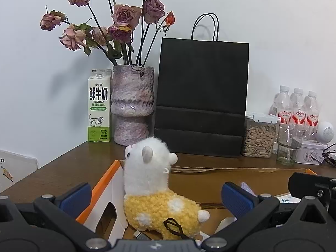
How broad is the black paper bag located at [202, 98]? 25.4 cm
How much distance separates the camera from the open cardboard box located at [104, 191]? 22.8 cm
